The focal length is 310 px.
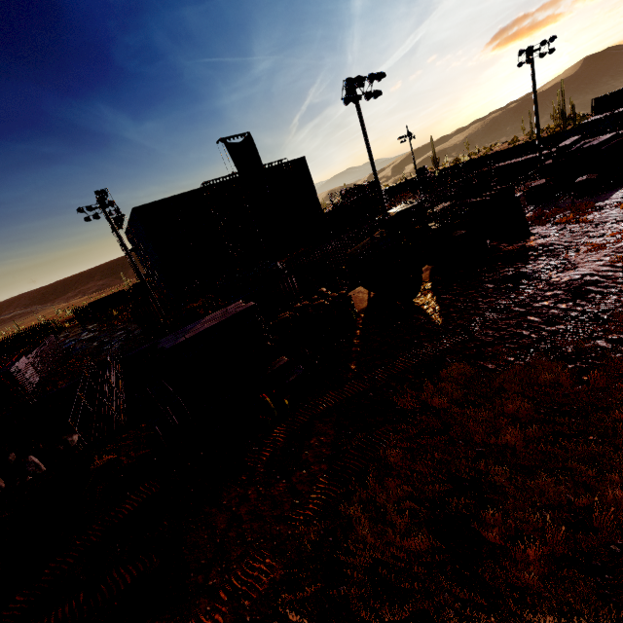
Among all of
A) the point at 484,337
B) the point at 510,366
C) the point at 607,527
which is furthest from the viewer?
the point at 484,337

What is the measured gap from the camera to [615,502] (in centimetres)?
524

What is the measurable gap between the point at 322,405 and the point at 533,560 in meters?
6.28

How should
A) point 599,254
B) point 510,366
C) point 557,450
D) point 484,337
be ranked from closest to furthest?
point 557,450 < point 510,366 < point 484,337 < point 599,254

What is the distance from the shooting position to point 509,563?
5.05 metres

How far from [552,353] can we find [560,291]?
417cm

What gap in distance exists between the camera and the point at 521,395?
798 centimetres

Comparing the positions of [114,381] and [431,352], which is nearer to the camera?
[431,352]

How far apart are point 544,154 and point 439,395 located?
59.5m

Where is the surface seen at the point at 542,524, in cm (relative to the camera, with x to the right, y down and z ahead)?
(392, 361, 528)

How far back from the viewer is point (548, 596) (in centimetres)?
452

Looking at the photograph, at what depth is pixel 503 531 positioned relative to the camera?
5383 millimetres

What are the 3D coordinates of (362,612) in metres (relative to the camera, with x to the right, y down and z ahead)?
(0.84, 4.95, 5.12)

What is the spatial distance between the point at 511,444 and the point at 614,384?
3062 mm

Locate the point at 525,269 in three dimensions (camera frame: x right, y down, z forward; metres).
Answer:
(9.95, -1.97, 14.50)

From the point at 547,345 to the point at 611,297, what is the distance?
11.3 ft

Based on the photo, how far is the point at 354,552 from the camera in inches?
235

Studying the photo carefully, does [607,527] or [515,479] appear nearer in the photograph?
[607,527]

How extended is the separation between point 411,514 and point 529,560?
190cm

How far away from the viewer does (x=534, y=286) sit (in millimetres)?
12719

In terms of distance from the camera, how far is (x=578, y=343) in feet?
29.6

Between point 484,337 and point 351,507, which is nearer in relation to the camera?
point 351,507

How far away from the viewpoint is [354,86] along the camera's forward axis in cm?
1730
